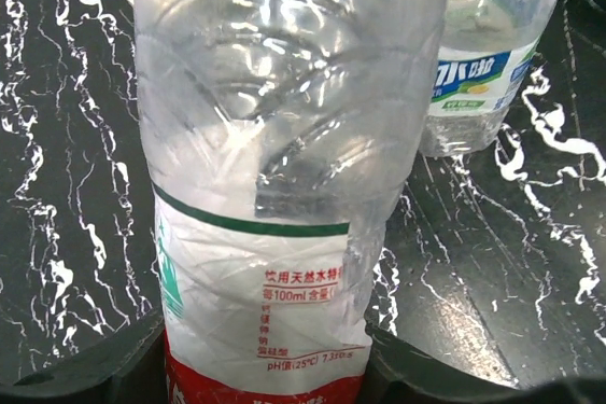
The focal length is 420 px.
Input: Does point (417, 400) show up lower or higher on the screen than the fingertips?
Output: lower
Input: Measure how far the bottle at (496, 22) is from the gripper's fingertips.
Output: approx. 6.9 inches
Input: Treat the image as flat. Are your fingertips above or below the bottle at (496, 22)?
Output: below
